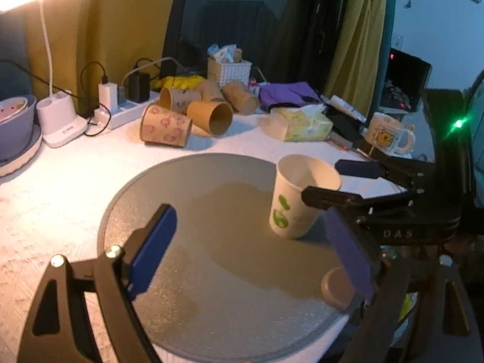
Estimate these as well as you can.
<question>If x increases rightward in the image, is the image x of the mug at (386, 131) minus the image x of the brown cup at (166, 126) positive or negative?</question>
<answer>positive</answer>
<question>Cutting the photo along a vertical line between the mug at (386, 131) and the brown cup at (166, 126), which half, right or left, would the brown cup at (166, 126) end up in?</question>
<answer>left</answer>
